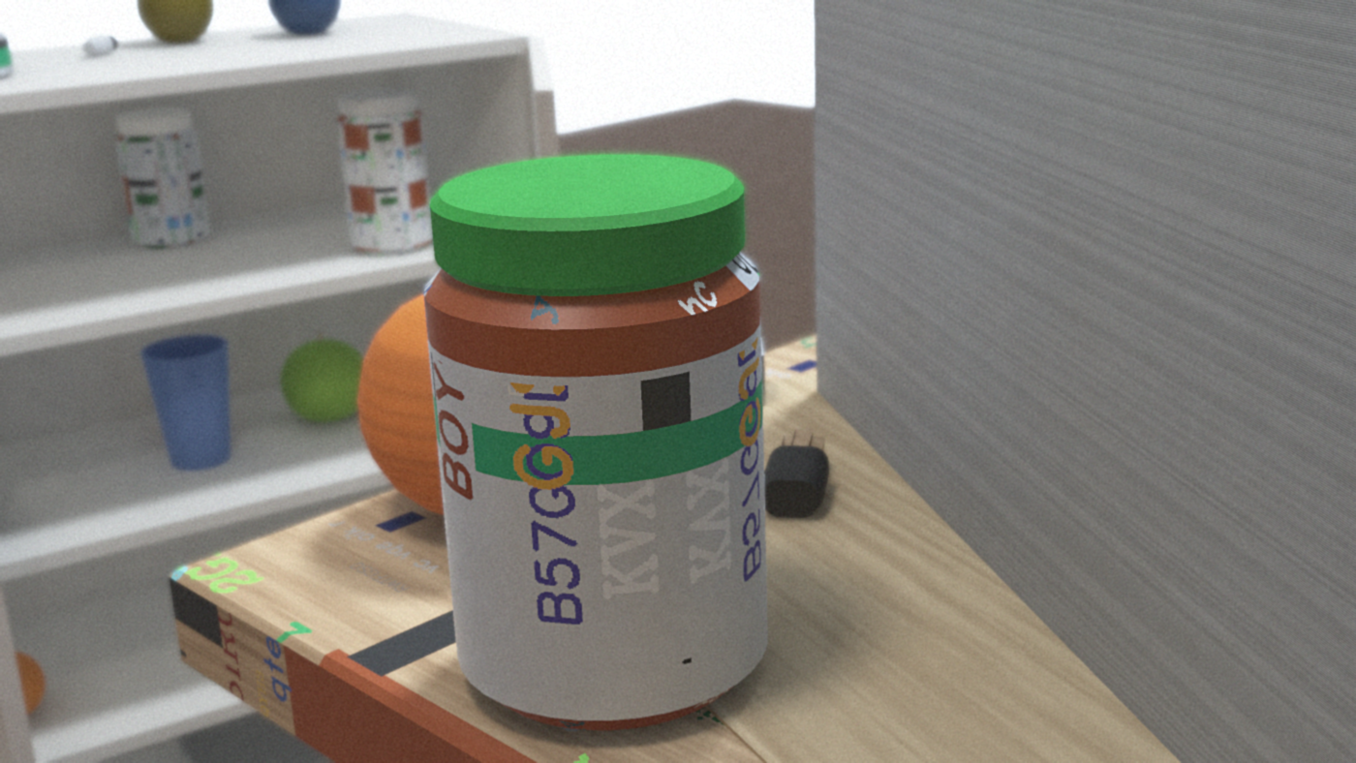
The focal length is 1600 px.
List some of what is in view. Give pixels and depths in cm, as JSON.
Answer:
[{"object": "jar", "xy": [600, 435], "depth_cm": 30.2}]

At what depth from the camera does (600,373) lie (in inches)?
11.75

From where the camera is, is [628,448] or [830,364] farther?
[830,364]

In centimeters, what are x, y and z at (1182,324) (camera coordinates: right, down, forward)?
(9.2, -1.0, 29.3)

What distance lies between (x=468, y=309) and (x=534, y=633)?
0.219 ft

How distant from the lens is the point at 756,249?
427.2 cm

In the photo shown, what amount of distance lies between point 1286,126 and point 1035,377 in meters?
0.111

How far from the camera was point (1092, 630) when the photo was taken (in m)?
0.343

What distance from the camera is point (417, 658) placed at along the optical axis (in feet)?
1.195

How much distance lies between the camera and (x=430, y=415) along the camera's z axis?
0.400 meters

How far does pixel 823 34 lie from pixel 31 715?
1162 mm

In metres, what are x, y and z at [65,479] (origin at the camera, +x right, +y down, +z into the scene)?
(-0.543, 0.087, 1.416)

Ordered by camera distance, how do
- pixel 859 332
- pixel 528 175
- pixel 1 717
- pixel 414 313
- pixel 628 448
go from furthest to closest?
pixel 1 717
pixel 859 332
pixel 414 313
pixel 528 175
pixel 628 448

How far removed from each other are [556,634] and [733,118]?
5.945 m

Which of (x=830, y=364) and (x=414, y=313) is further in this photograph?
(x=830, y=364)

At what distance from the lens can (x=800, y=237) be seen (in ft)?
14.347

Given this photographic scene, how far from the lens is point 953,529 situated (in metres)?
0.416

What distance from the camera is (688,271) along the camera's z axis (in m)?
0.302
